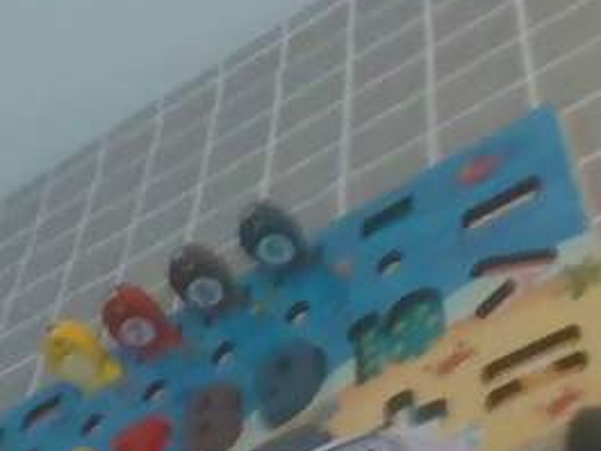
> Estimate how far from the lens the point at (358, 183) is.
Roughly 61.4 centimeters.
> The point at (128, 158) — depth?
Roughly 82.3 centimeters.
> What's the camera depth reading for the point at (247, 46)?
Roughly 82.7 centimeters.
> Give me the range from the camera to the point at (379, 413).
Roughly 48.0 centimeters.
